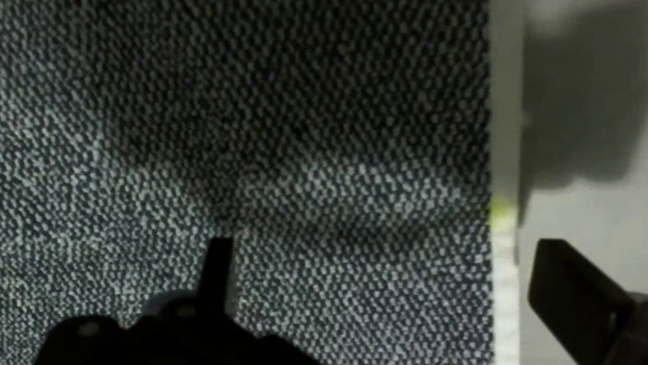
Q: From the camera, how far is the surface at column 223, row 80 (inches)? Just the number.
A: 6.2
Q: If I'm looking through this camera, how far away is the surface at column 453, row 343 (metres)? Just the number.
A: 0.200
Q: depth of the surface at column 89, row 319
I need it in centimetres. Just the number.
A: 10.4
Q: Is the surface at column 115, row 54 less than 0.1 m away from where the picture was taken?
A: no
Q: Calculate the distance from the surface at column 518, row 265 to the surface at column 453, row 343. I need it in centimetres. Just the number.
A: 3.8
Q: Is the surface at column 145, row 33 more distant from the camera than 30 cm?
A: no
